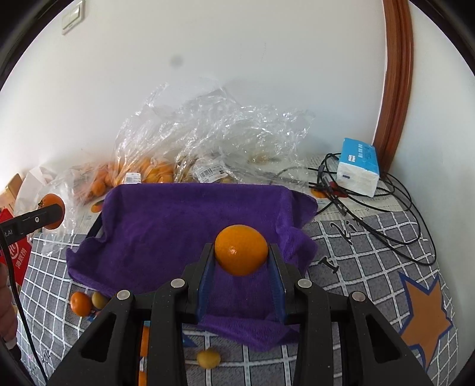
Prompt: Determine whether the yellow fruit at pixel x=241, y=249 is narrower than 20 mm. (Y/N)
Response: N.

Prompt: Which is further into the scene, the yellow fruit at pixel x=241, y=249 or the purple towel?
Response: purple towel

